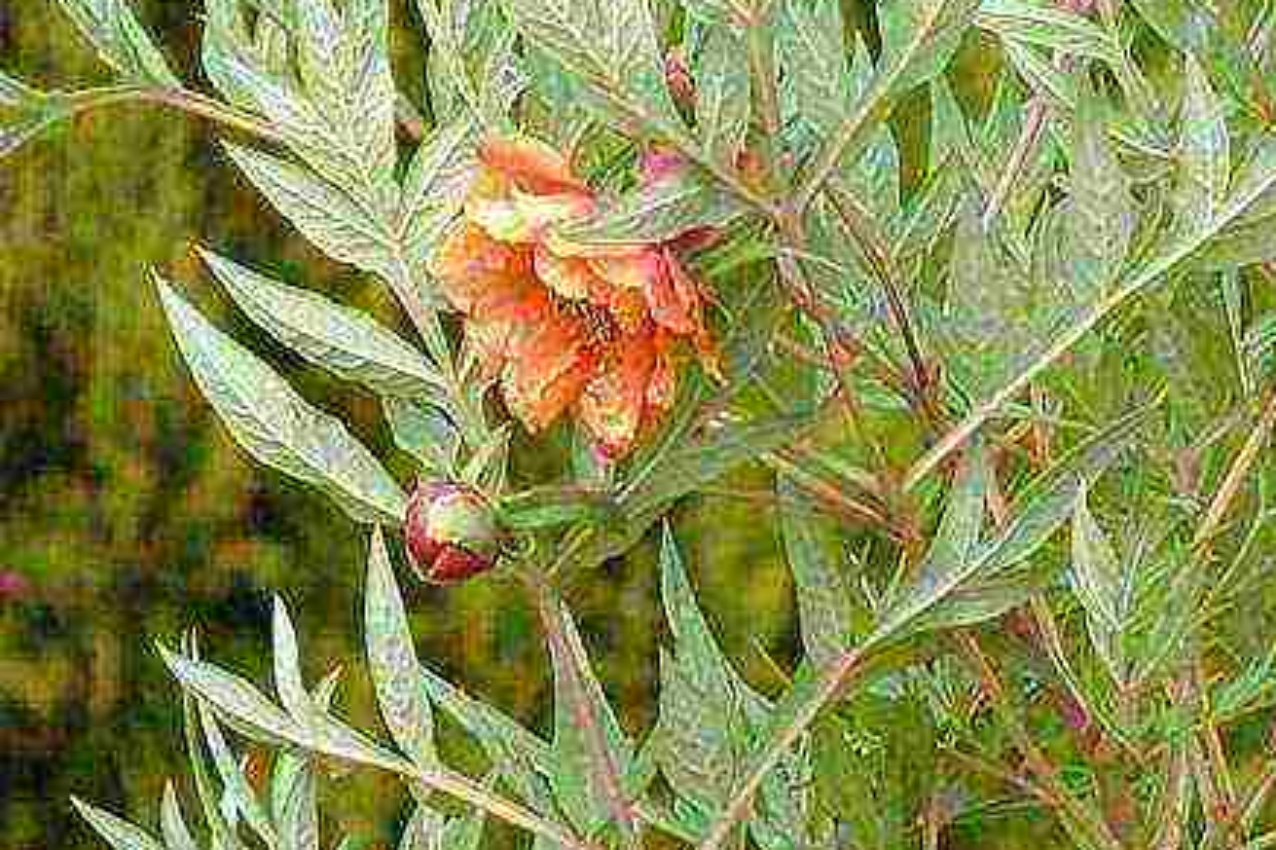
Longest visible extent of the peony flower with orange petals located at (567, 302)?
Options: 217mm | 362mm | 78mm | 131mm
78mm
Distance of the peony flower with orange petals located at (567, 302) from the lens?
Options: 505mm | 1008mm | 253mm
1008mm
